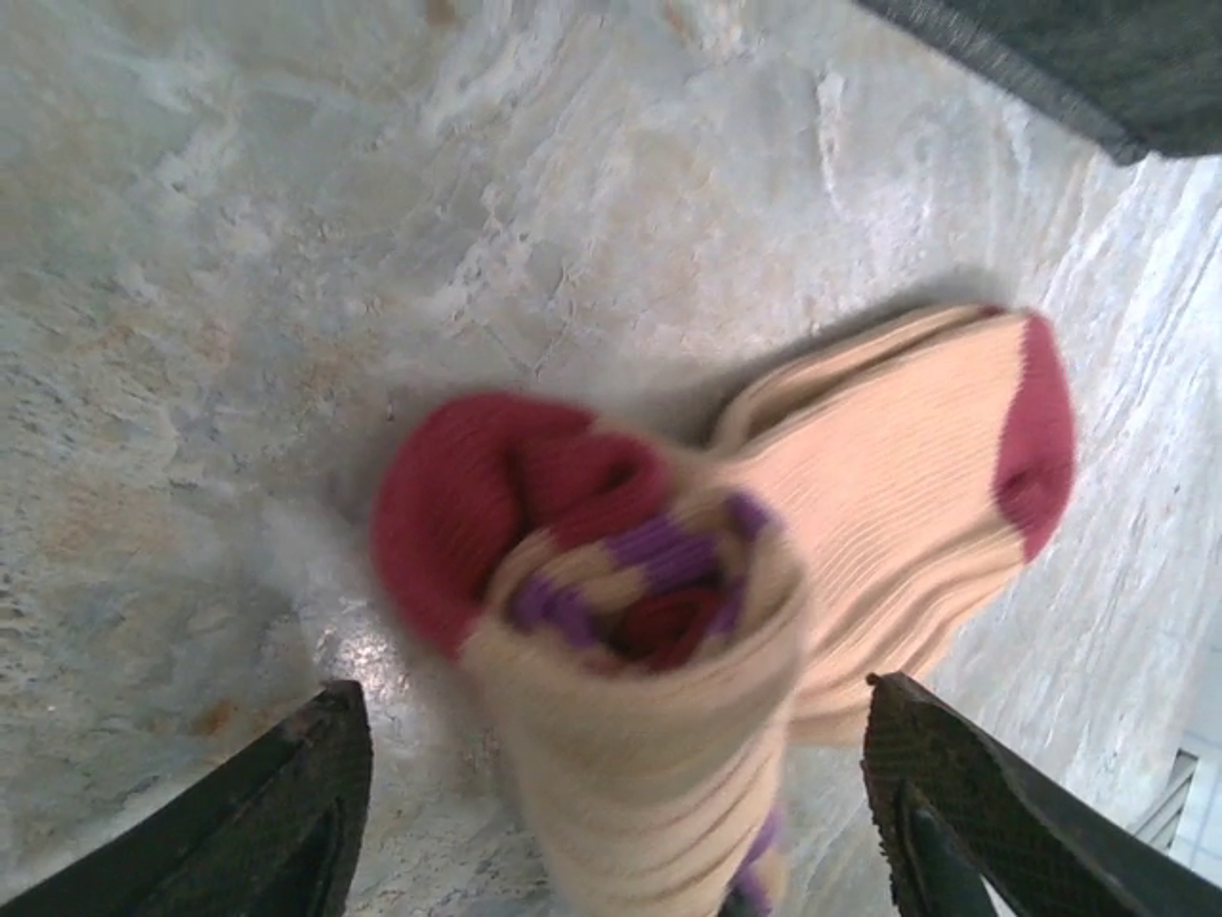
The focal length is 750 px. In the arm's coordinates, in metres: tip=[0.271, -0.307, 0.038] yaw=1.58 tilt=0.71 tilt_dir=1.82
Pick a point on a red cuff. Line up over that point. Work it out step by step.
Red cuff: pixel (497, 497)
Going straight down, the gripper lands at: (619, 719)
Gap right in the picture ~ -0.002 m
Gap up in the picture ~ 0.024 m
Picture right, in the arm's axes = (cos(yaw), sin(yaw)) = (cos(1.58), sin(1.58)) = (-0.009, 1.000)
Picture up, in the arm's axes = (-sin(yaw), cos(yaw)) = (-1.000, -0.009)
Move = gap right * picture right + gap up * picture up = -0.002 * (-0.009, 1.000) + 0.024 * (-1.000, -0.009) = (-0.024, -0.002) m
Target = tip + move = (0.271, -0.307) + (-0.024, -0.002) = (0.247, -0.309) m
Distance to move = sqrt((-0.024)**2 + (-0.002)**2) = 0.024 m
Lined up before the move (within 0.02 m)? 0.024 >= 0.02, so no
